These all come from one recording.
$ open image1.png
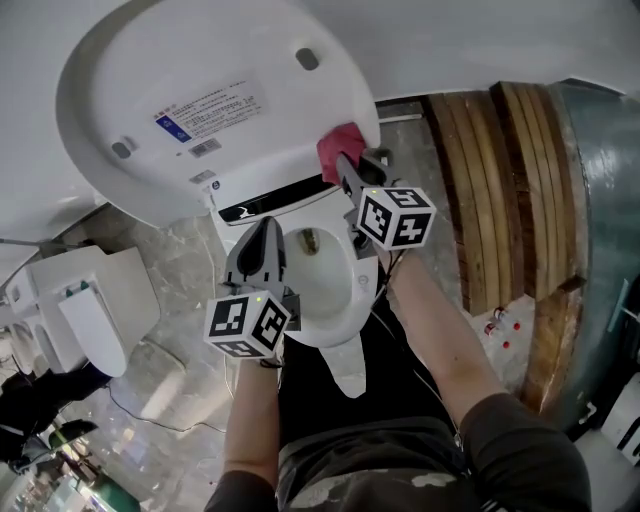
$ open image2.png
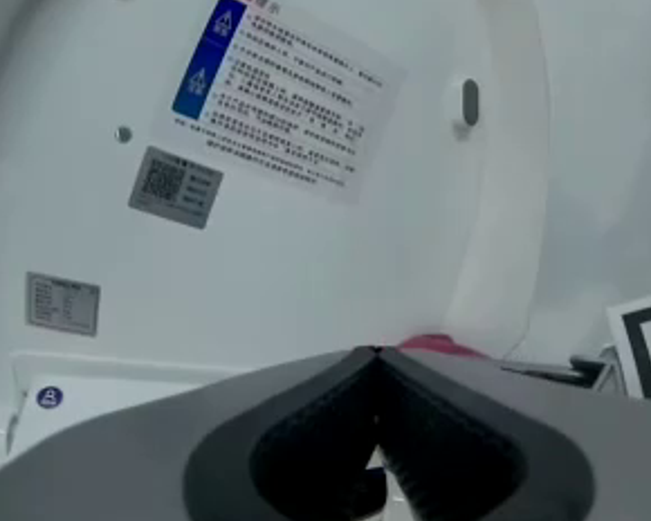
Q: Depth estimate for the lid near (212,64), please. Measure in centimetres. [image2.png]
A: about 17.9 centimetres
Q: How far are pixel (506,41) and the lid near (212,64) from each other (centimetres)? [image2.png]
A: about 24.4 centimetres
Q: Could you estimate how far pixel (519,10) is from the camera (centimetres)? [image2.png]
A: about 20.8 centimetres
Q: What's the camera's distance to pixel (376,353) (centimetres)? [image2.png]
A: about 10.8 centimetres
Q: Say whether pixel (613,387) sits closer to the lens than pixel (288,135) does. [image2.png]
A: yes
